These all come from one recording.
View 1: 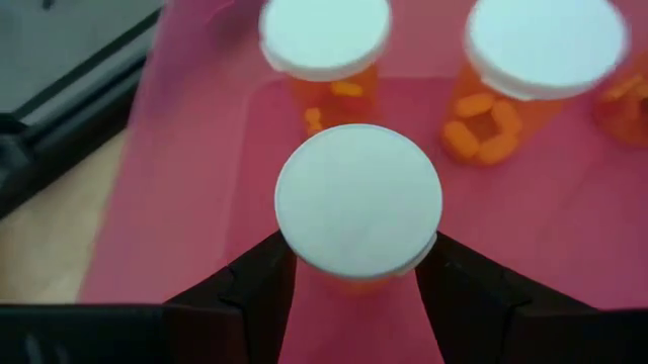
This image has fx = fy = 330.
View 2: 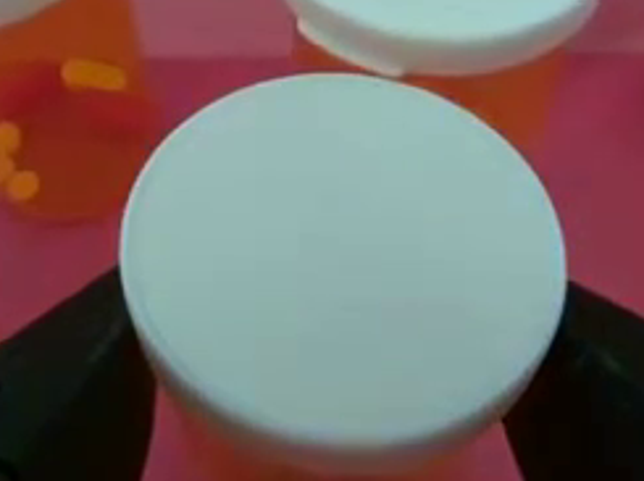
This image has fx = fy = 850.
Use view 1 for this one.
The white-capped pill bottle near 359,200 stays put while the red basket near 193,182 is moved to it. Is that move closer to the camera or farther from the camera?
Closer.
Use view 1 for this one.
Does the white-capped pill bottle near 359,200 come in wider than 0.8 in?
Yes.
